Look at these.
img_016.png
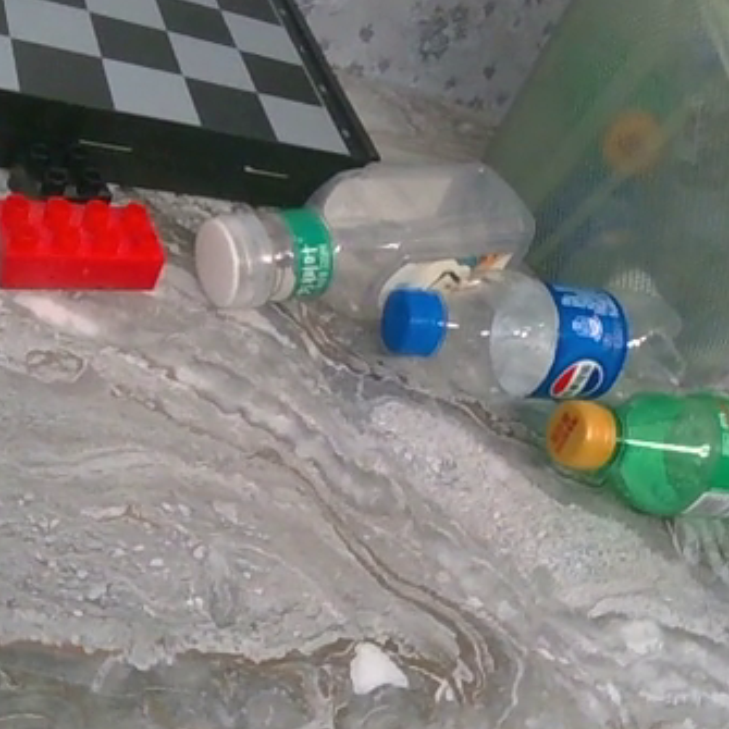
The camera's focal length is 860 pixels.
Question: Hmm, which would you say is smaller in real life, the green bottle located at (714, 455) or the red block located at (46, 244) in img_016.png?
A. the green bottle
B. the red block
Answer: B

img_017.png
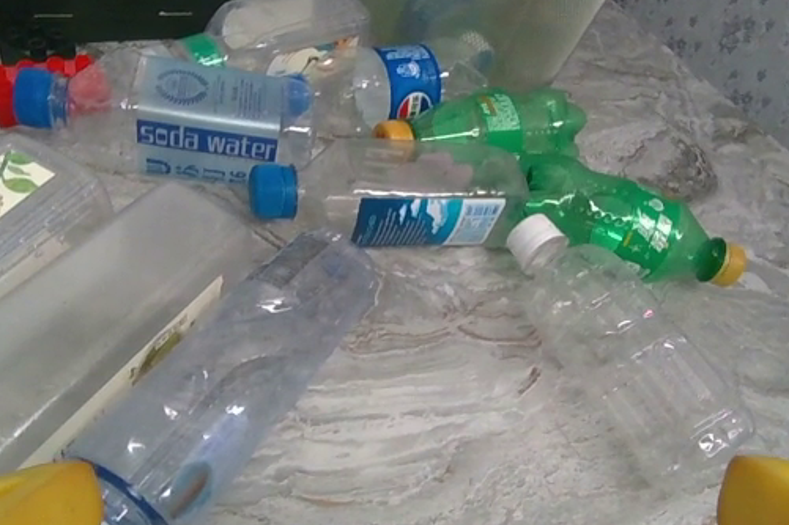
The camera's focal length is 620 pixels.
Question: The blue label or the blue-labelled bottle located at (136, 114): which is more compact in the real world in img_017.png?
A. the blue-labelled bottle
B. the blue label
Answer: B

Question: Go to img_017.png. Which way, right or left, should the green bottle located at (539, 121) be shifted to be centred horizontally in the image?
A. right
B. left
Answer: B

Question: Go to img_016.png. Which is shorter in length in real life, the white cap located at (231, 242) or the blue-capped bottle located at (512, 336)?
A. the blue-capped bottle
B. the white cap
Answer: B

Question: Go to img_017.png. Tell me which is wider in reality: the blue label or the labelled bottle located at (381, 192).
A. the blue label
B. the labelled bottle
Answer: B

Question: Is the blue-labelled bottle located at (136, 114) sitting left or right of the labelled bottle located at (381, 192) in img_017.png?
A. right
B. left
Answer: B

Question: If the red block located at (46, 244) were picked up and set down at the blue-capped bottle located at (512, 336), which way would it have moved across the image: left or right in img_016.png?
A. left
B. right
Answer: B

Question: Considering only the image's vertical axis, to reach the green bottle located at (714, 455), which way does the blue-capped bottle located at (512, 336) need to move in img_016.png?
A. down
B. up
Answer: A

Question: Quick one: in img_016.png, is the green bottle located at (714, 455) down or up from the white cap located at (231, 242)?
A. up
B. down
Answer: B

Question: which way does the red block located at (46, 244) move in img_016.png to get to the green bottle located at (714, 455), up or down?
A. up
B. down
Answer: B

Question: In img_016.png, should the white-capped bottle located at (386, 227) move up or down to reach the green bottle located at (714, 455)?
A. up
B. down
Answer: B

